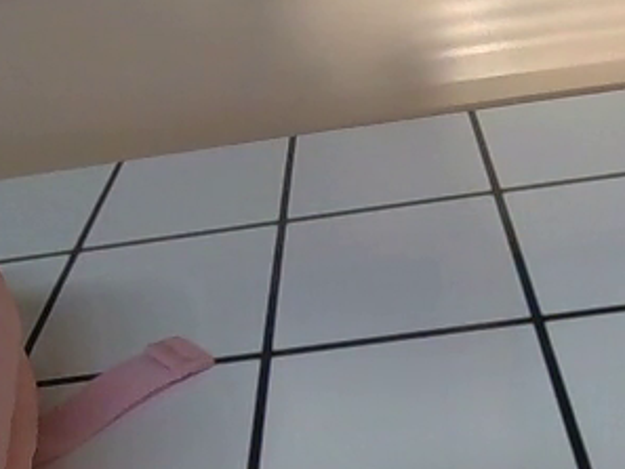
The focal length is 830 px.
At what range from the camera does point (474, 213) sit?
36.9cm

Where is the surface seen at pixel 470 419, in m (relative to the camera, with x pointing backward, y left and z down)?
(-0.257, -0.050, 0.059)

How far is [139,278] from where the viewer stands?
371mm

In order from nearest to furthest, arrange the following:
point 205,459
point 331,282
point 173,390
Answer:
point 205,459 < point 173,390 < point 331,282

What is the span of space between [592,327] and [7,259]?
27.4cm

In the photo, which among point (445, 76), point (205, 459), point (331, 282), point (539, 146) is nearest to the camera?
point (205, 459)

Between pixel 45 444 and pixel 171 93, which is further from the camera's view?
pixel 171 93

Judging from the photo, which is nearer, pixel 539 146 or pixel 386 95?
pixel 539 146

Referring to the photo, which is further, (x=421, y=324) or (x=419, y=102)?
(x=419, y=102)

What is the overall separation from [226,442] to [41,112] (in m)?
0.30

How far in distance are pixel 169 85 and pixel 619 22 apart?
25.3 cm

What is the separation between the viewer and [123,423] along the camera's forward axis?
288mm

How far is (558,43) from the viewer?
0.47m

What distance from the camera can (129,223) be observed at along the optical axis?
0.42 meters

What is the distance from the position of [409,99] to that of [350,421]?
264 mm

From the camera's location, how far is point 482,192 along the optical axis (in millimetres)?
385

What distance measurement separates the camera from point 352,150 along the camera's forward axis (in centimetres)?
44.8

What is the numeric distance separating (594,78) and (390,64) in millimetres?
116

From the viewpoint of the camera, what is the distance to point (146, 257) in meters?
0.39

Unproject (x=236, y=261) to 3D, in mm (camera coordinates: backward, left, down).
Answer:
(-369, 33, 13)

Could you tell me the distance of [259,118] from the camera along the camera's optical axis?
19.61 inches

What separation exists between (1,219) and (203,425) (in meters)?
0.23

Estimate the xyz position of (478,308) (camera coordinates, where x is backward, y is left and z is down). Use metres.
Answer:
(-0.308, -0.062, 0.028)
